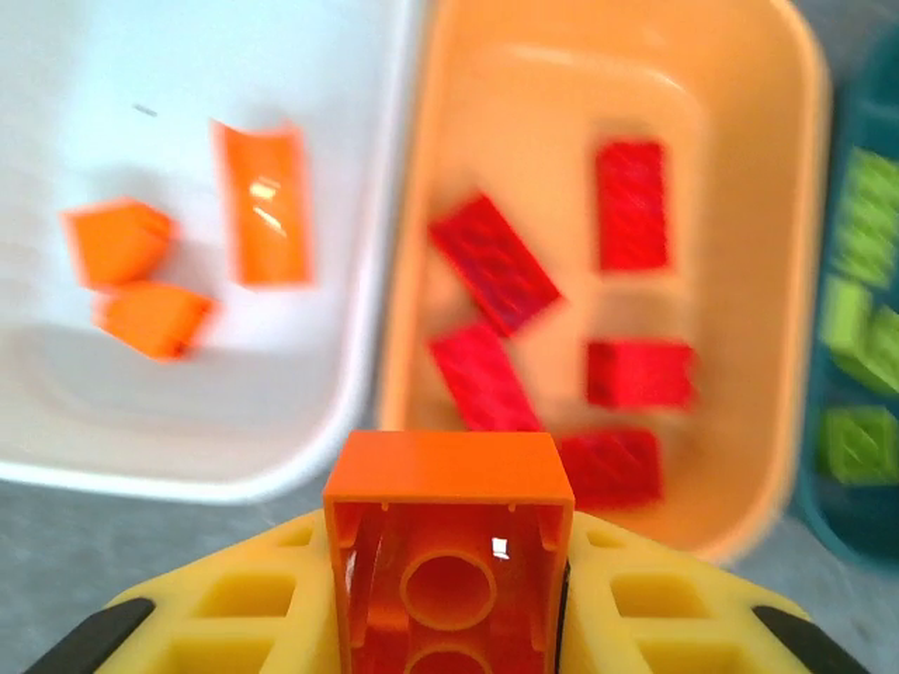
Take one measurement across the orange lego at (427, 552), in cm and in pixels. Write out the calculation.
True size ≈ 2.9 cm
Endpoints: (332, 552), (565, 552)
Size in pixels = 565 - 332 = 233 px
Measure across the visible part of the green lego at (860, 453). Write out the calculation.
True size ≈ 3.7 cm
Endpoints: (860, 407), (860, 485)
Size in pixels = 485 - 407 = 78 px
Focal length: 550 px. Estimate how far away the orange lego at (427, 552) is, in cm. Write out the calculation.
Depth = focal length * true size / size in pixels = 550 * 2.9 / 233 = 6.8 cm
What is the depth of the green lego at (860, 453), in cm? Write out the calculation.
Depth = focal length * true size / size in pixels = 550 * 3.7 / 78 = 26.1 cm
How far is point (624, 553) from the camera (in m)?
0.07
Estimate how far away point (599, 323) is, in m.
0.28
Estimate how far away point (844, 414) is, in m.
0.27
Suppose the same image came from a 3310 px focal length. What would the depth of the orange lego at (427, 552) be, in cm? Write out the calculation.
Depth = focal length * true size / size in pixels = 3310 * 2.9 / 233 = 41.2 cm
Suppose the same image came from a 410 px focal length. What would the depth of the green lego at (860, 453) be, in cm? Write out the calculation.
Depth = focal length * true size / size in pixels = 410 * 3.7 / 78 = 19.4 cm
